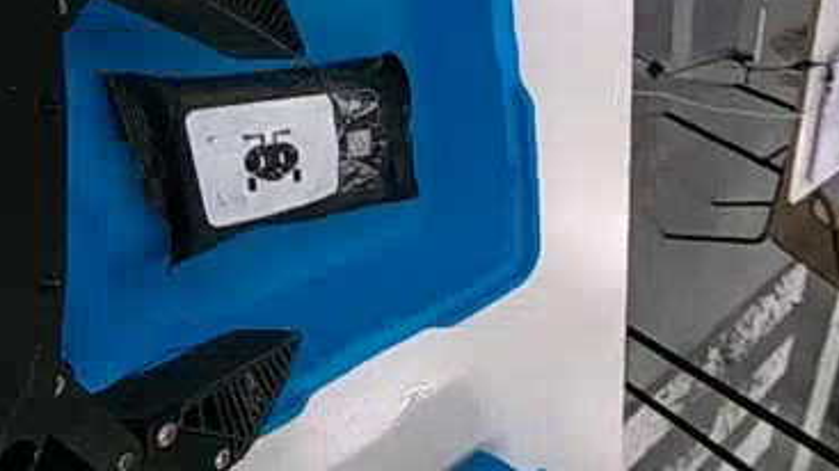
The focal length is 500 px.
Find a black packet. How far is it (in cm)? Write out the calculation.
Location: (268, 147)
Endpoints: (140, 168), (409, 149)
Size in pixels = √((409 - 140)² + (168 - 149)²) = 270 px
Actual size ≈ 13.0 cm
Depth = focal length × actual size / size in pixels = 500 × 13.0 / 270 = 24.1 cm
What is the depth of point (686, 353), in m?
2.673
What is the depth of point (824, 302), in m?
4.093
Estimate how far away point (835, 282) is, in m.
1.604
